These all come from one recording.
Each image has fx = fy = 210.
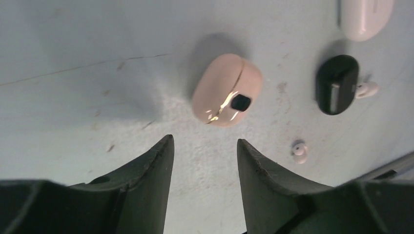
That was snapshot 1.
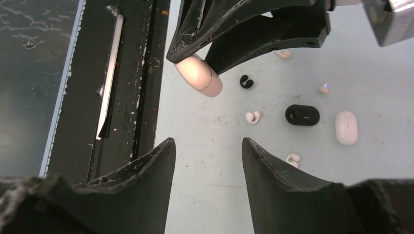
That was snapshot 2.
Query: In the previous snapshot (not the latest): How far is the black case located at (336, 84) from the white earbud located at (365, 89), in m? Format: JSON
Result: {"value_m": 0.08}
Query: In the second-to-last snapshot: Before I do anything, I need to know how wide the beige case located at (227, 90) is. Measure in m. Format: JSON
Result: {"value_m": 0.04}
